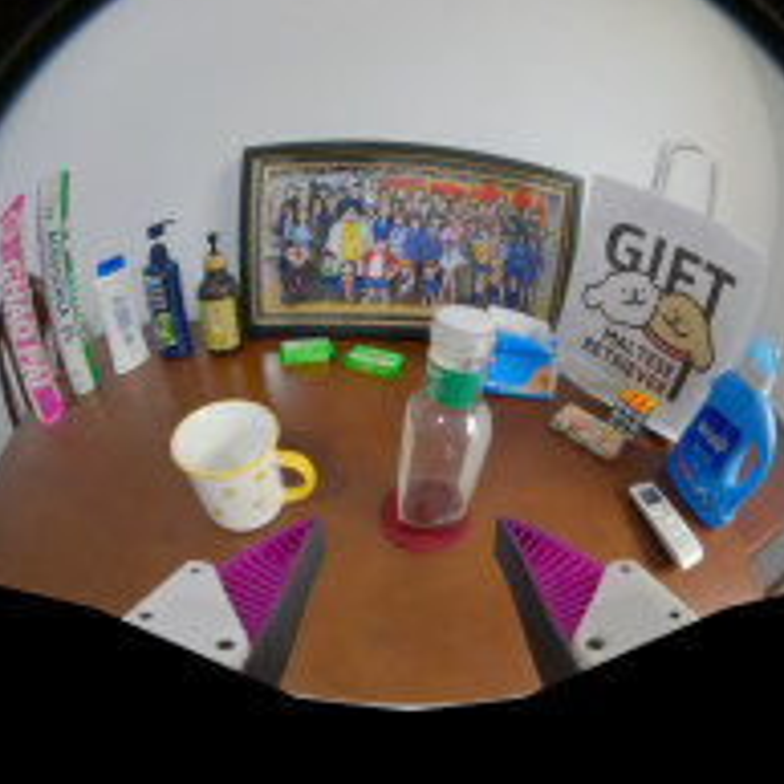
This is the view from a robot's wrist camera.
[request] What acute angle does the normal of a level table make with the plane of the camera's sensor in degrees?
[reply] 35
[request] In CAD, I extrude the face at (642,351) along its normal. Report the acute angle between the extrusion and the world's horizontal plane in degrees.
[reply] 2
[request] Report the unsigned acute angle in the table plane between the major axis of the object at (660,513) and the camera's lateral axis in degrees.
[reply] 82
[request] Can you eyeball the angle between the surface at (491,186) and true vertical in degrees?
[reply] 4
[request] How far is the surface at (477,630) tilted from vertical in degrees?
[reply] 90
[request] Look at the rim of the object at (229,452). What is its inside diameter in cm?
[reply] 9
